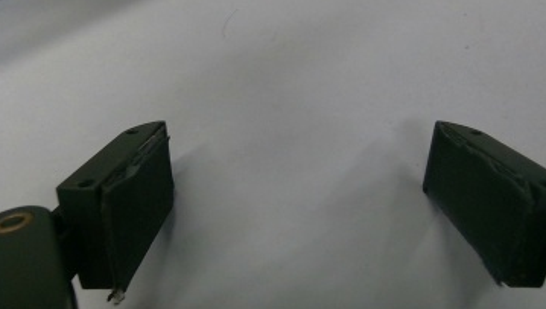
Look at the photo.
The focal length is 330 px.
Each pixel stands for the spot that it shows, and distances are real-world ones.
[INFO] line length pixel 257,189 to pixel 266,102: 3.2 cm
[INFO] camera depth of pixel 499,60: 12.6 cm
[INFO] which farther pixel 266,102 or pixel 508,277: pixel 266,102
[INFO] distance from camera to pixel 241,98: 11.8 cm
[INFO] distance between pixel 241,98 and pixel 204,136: 1.9 cm
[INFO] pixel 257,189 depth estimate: 10.5 cm
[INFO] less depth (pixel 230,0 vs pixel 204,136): pixel 204,136
